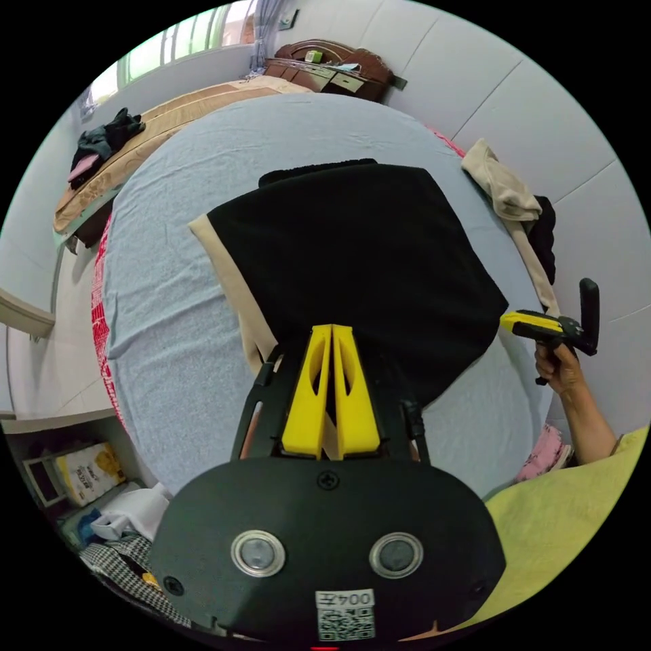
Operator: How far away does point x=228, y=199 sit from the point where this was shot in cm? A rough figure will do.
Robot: The z-distance from the camera to point x=228, y=199 is 21 cm.
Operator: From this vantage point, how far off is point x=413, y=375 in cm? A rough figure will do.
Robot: The estimated depth of point x=413, y=375 from the camera is 21 cm.
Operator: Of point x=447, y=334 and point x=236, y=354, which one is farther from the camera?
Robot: Of the pair point x=236, y=354 and point x=447, y=334, the one farther out is point x=447, y=334.
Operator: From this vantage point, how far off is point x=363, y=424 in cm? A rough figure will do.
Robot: The estimated depth of point x=363, y=424 from the camera is 7 cm.
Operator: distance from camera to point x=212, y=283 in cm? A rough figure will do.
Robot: From the viewpoint of this photo, point x=212, y=283 is 19 cm away.
